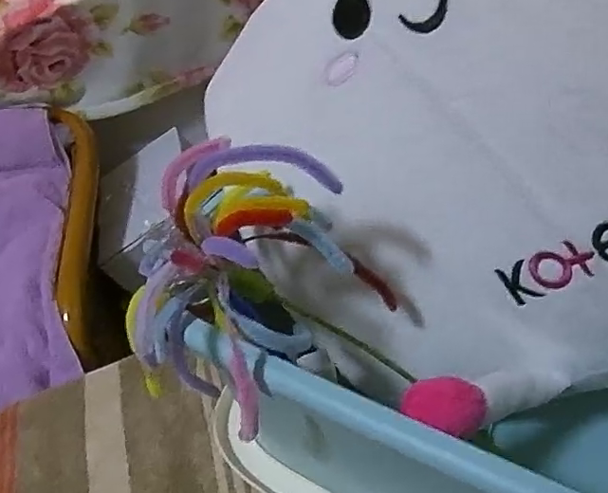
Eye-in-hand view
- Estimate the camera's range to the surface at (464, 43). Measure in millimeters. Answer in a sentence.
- Measured from the camera, the surface at (464, 43) is 257 millimeters away.
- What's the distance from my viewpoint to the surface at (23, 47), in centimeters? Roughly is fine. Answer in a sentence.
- Measured from the camera, the surface at (23, 47) is 86 centimeters away.
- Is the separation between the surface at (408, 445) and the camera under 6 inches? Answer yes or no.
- no
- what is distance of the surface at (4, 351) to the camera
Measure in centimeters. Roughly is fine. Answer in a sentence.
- The estimated depth of the surface at (4, 351) from the camera is 64 centimeters.
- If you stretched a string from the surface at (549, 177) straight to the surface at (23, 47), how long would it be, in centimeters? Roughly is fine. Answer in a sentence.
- A string stretched from the surface at (549, 177) to the surface at (23, 47) would measure 89 centimeters.
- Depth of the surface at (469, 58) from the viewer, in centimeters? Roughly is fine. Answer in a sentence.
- The camera is separated from the surface at (469, 58) by 26 centimeters.
